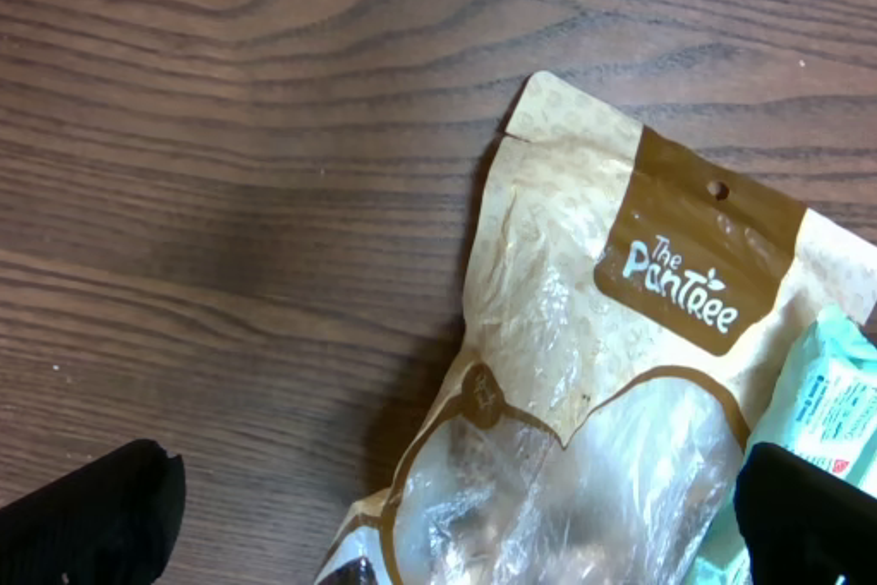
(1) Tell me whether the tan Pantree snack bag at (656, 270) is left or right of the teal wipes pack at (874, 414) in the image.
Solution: left
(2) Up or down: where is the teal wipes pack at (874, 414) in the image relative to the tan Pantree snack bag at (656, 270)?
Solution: down
